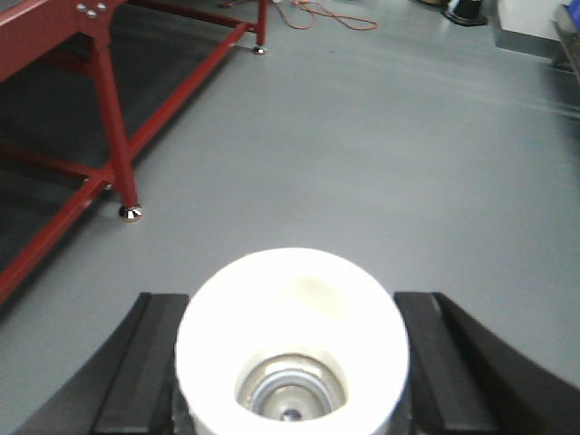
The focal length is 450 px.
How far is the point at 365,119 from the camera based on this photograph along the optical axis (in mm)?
2108

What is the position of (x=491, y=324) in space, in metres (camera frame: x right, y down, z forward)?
(0.608, 0.367, 1.367)

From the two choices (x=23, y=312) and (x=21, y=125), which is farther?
(x=21, y=125)

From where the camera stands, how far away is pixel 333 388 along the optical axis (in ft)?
0.375

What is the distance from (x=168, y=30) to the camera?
2532 mm

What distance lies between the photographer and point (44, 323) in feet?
4.118

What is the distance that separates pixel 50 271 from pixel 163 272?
0.331 m

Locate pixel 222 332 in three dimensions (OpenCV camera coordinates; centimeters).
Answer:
(-1.7, 3.3, 11.5)

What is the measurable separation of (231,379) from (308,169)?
5.671 ft

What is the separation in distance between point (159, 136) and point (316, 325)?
185.9 cm

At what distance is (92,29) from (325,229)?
94.4 cm

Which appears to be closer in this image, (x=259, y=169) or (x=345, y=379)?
(x=345, y=379)

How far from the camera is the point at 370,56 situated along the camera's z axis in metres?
2.540

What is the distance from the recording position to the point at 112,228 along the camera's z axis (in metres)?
1.511

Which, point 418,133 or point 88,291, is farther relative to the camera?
point 418,133

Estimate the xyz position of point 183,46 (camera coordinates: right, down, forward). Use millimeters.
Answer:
(-564, -838, 2421)

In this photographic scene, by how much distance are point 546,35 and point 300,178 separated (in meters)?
1.922

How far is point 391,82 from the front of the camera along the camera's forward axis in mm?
2369

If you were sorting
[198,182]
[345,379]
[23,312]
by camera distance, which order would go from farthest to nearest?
[198,182]
[23,312]
[345,379]

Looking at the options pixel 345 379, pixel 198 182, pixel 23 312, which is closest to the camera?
pixel 345 379

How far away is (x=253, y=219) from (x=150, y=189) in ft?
1.302

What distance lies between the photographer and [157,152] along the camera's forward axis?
5.909ft

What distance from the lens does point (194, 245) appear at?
1.497 m
